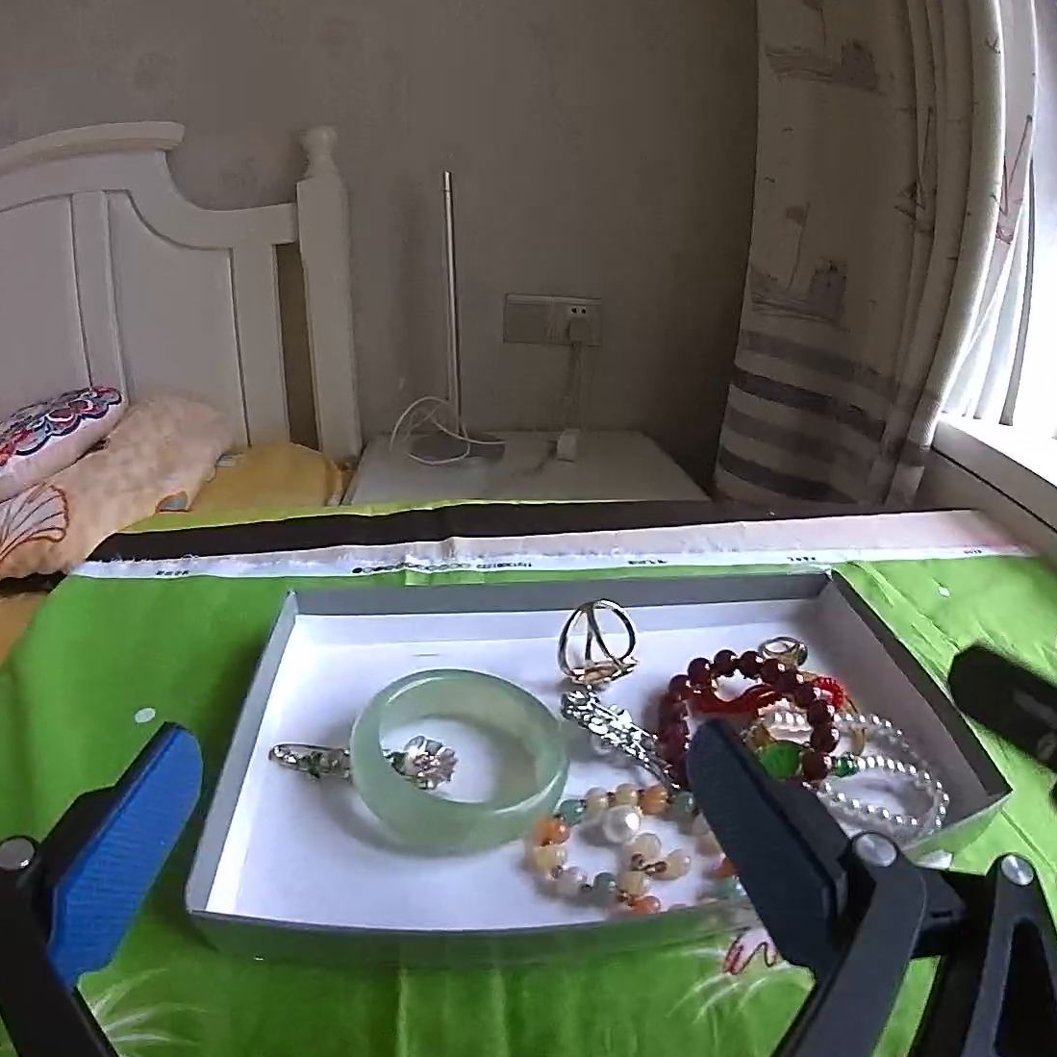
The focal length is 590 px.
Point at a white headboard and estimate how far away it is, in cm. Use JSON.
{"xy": [54, 264], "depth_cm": 84.5}
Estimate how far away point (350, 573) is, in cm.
35.2
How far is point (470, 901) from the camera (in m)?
0.17
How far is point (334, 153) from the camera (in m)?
0.82
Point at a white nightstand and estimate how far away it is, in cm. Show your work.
Position in the image: (616, 465)
Edges: (356, 468), (677, 465)
Size in pixels = √((677 - 356)² + (468 - 465)²) = 321 px
True size ≈ 51.9 cm
Distance from the camera = focal length · true size / size in pixels = 590 · 51.9 / 321 = 95.4 cm
